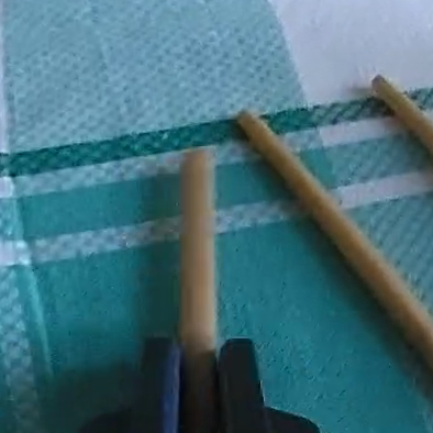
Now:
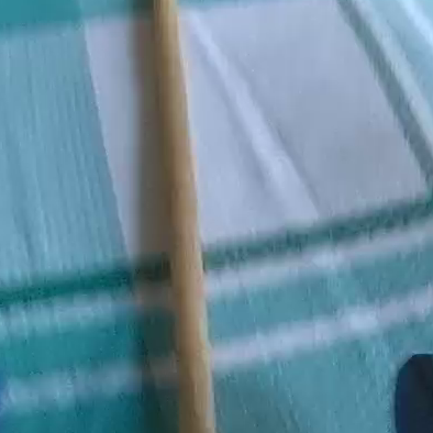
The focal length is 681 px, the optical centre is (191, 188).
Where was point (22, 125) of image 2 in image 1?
out of view
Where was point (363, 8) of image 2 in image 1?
out of view
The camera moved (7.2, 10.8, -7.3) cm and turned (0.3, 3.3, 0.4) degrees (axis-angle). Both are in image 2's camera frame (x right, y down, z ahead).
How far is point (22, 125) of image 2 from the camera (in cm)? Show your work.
Match in image 1: out of view, so can't triangulate
Depth ≈ 16.3 cm
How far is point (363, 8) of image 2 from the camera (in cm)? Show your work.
Match in image 1: out of view, so can't triangulate
Depth ≈ 19.4 cm
